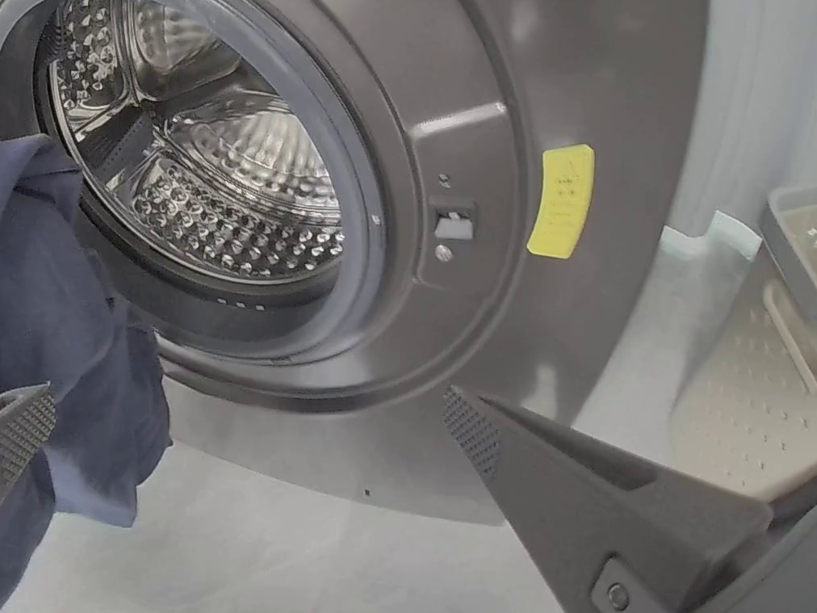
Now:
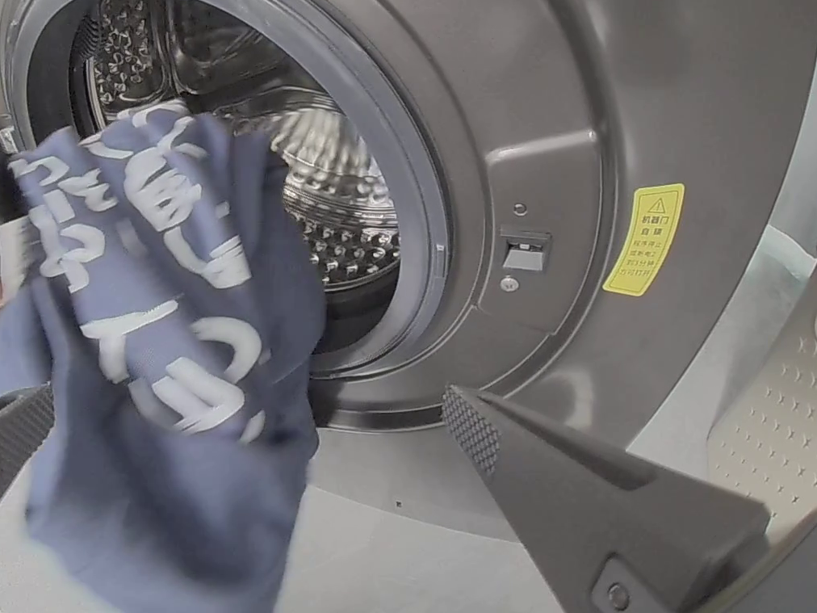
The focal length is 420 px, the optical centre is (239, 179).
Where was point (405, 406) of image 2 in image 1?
[361, 388]
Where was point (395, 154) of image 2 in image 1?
[328, 134]
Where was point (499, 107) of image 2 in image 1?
[417, 87]
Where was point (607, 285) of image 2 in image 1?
[532, 247]
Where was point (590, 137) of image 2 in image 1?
[500, 109]
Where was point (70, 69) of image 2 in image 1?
[34, 72]
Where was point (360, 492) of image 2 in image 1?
[329, 483]
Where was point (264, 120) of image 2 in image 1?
[222, 125]
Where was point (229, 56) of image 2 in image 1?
[188, 62]
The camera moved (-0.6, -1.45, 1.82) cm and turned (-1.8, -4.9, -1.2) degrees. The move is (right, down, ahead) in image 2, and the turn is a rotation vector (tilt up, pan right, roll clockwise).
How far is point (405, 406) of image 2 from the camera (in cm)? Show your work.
In image 1: (361, 388)
Lens distortion: too large to triangulate
Depth by eye ≈ 26.3 cm
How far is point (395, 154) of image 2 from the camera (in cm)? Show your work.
In image 1: (328, 134)
Lens distortion: small
Corrected for the turn = (328, 134) rotated by (1.8, 4.9, 1.2) degrees = (368, 122)
Parallax in y = 122 - 154 = -32 px
Pixels from centre = 122 - 179 = -57 px
Depth = (focal length * move down - pixels from centre * move ahead) / parallax = (420 * (-1.45) - (-57) * 1.82) / (-32) = (-609 - (-103.74)) / (-32) = -505.26 / (-32) = 15.8 cm
